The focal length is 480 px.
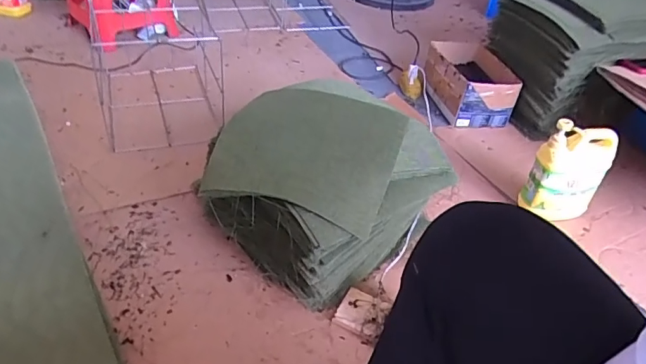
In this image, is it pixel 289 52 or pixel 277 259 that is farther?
pixel 289 52

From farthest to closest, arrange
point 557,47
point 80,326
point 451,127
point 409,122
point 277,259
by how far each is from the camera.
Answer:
1. point 451,127
2. point 557,47
3. point 409,122
4. point 277,259
5. point 80,326

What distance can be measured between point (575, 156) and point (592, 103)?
39.1cm

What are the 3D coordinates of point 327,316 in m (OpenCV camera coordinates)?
(0.008, 0.234, 0.837)

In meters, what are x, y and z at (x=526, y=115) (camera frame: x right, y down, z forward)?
(0.564, -0.183, 1.329)

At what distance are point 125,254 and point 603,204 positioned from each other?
1060mm

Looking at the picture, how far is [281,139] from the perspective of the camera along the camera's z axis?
2.696 ft

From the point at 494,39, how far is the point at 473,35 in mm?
580

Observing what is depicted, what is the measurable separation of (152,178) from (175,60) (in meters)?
0.558

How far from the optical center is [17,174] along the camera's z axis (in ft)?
3.160

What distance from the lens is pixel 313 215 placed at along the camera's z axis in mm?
740

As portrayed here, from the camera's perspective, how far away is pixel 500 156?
128.0 cm

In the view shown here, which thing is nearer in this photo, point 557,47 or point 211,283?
point 211,283

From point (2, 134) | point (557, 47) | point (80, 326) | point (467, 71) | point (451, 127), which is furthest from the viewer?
point (467, 71)

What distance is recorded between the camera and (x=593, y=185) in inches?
39.95

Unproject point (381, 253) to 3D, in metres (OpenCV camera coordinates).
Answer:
(0.117, 0.143, 0.960)

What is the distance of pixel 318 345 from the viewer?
31.16 inches

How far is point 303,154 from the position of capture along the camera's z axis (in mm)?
799

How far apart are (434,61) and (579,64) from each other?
0.388 meters

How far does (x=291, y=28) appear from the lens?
1792 mm

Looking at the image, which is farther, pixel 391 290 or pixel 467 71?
pixel 467 71

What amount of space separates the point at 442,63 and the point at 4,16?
4.721 feet

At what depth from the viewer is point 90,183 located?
104.9cm
